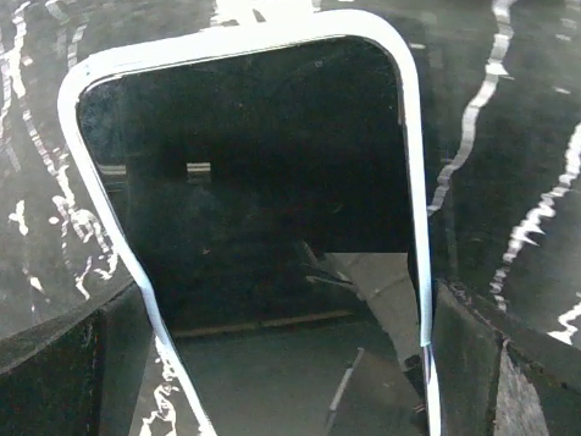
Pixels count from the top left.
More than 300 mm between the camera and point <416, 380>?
No.
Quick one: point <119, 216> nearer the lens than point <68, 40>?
Yes.
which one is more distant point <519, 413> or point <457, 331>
Looks like point <457, 331>.
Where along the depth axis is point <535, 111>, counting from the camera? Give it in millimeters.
Its depth is about 129 mm.
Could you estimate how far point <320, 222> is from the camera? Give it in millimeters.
About 127 mm from the camera.
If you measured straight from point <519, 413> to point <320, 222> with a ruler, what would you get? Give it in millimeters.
I get 63 mm.
